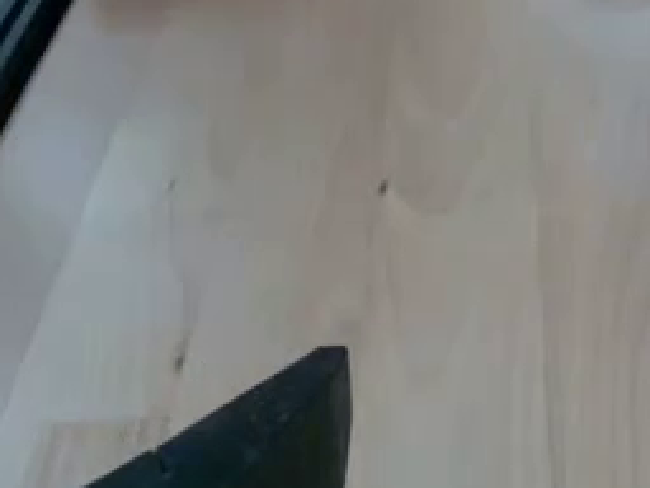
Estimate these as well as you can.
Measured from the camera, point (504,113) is ten inches away.
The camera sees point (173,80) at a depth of twelve inches.
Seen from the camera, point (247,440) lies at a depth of three inches.
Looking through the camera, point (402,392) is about eight inches away.
